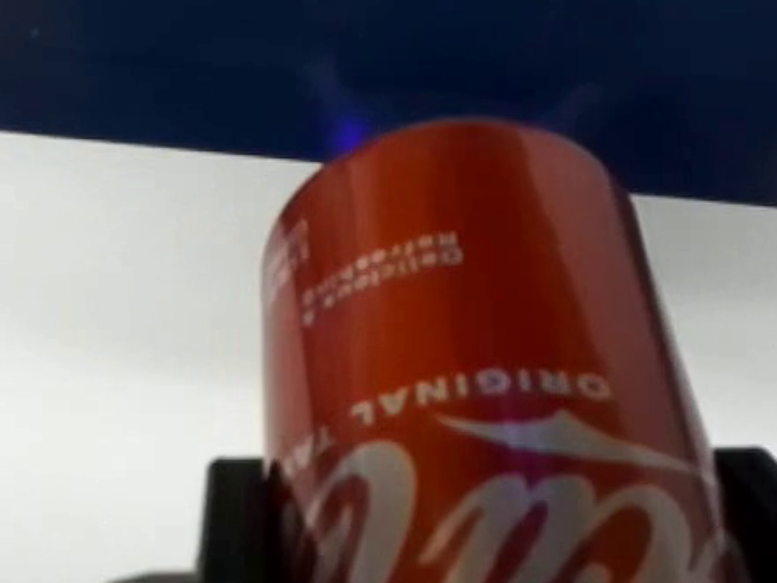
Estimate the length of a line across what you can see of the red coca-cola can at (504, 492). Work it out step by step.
True span ≈ 5.0 cm
Edge pixels: (291, 558), (701, 432)
Span in the image = sqrt((701 - 291)^2 + (558 - 432)^2) = 429 px
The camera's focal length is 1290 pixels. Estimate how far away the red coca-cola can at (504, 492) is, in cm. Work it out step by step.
Distance from the camera = focal length * true span / span in the image = 1290 * 5.0 / 429 = 15.0 cm
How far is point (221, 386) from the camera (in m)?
0.30
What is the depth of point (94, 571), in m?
0.39
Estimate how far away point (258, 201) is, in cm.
24.4
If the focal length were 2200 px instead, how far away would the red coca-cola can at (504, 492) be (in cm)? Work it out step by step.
Distance from the camera = focal length * true span / span in the image = 2200 * 5.0 / 429 = 25.6 cm
